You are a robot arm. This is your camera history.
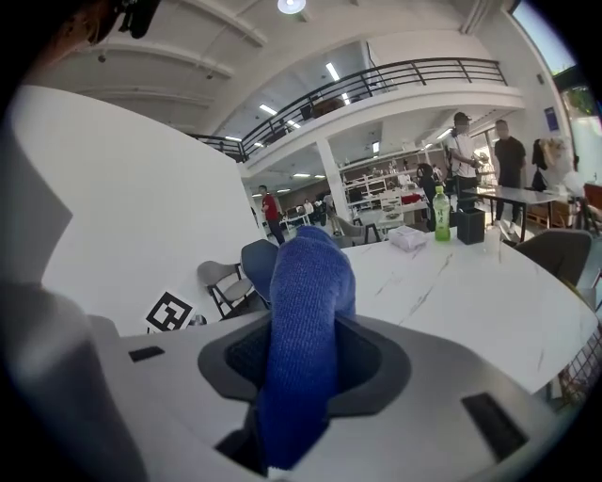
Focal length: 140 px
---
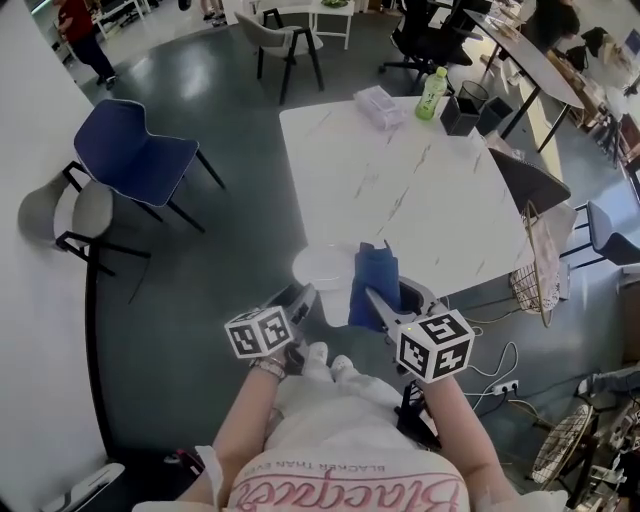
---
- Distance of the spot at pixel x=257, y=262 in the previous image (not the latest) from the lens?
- 4.4ft from the camera.
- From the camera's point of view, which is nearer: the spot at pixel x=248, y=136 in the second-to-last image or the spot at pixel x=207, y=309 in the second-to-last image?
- The spot at pixel x=207, y=309 in the second-to-last image is closest.
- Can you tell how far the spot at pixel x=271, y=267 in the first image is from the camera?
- The depth is 4.6ft.
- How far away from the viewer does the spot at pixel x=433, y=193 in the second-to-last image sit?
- Its depth is about 3.9ft.
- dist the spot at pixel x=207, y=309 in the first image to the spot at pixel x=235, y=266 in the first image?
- That's roughly 1.9ft.
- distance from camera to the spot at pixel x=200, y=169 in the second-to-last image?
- I'd say 4.7ft.
